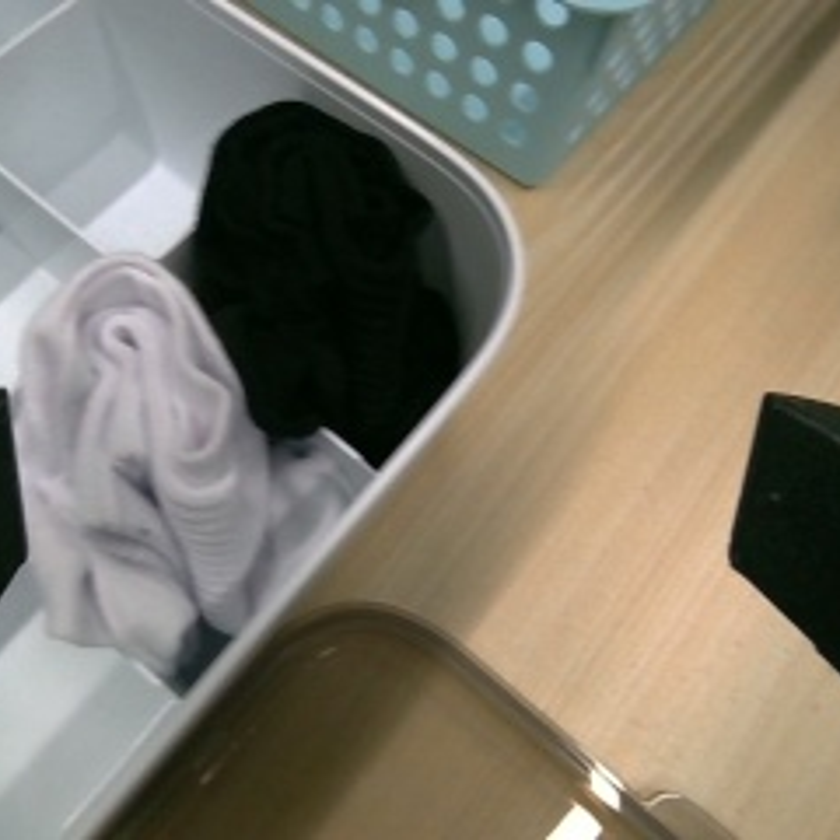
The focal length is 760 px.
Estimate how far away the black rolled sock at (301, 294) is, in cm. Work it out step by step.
Actual size ≈ 5.4 cm
Edges: (221, 336), (430, 229)
Size in pixels = √((430 − 221)² + (336 − 229)²) = 235 px
Distance from the camera = focal length × actual size / size in pixels = 760 × 5.4 / 235 = 17.5 cm
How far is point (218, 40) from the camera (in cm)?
19.2
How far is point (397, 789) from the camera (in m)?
0.19
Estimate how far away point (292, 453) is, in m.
0.17
